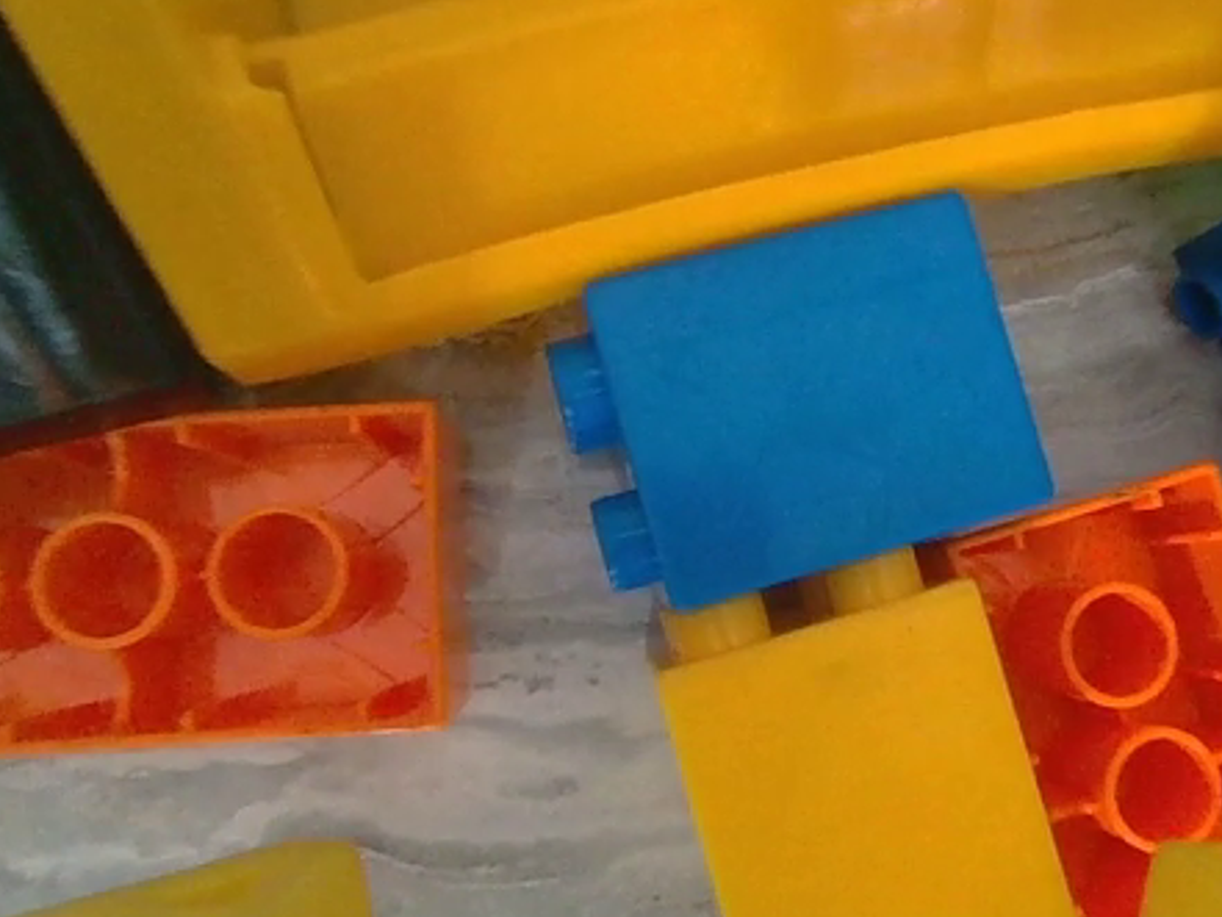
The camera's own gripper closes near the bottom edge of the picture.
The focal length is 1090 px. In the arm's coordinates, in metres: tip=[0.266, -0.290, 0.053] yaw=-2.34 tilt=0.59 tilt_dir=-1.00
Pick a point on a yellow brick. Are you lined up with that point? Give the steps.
Yellow brick: at (865, 799)
Where the gripper would land: (747, 890)
Error right in the picture ≈ 0.011 m
Error up in the picture ≈ 0.008 m
Picture right, in the arm's axes = (cos(yaw), sin(yaw)) = (cos(-2.34), sin(-2.34)) = (-0.696, -0.718)
Picture up, in the arm's axes = (-sin(yaw), cos(yaw)) = (0.718, -0.696)
Move = error right × picture right + error up × picture up = 0.011 × (-0.696, -0.718) + 0.008 × (0.718, -0.696) = (-0.002, -0.013) m
Goal = tip + move = (0.266, -0.290) + (-0.002, -0.013) = (0.264, -0.303) m
Length of the move = √((-0.002)² + (-0.013)²) = 0.013 m
Lined up (within 0.02 m)? 0.013 < 0.02, so yes
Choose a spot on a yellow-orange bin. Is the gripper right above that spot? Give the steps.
Yellow-orange bin: at (389, 84)
Where the gripper would land: (747, 890)
Error right in the picture ≈ -0.030 m
Error up in the picture ≈ 0.066 m
Picture right, in the arm's axes = (cos(yaw), sin(yaw)) = (cos(-2.34), sin(-2.34)) = (-0.696, -0.718)
Picture up, in the arm's axes = (-sin(yaw), cos(yaw)) = (0.718, -0.696)
Move = error right × picture right + error up × picture up = -0.030 × (-0.696, -0.718) + 0.066 × (0.718, -0.696) = (0.068, -0.024) m
Goal = tip + move = (0.266, -0.290) + (0.068, -0.024) = (0.334, -0.314) m
Length of the move = √(0.068² + (-0.024)²) = 0.072 m
Lined up (within 0.02 m)? 0.072 ≥ 0.02, so no
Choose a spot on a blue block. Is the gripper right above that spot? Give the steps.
Blue block: at (810, 394)
Where the gripper would land: (747, 890)
Error right in the picture ≈ 0.006 m
Error up in the picture ≈ 0.045 m
Picture right, in the arm's axes = (cos(yaw), sin(yaw)) = (cos(-2.34), sin(-2.34)) = (-0.696, -0.718)
Picture up, in the arm's axes = (-sin(yaw), cos(yaw)) = (0.718, -0.696)
Move = error right × picture right + error up × picture up = 0.006 × (-0.696, -0.718) + 0.045 × (0.718, -0.696) = (0.028, -0.036) m
Goal = tip + move = (0.266, -0.290) + (0.028, -0.036) = (0.294, -0.326) m
Length of the move = √(0.028² + (-0.036)²) = 0.046 m
Lined up (within 0.02 m)? 0.046 ≥ 0.02, so no
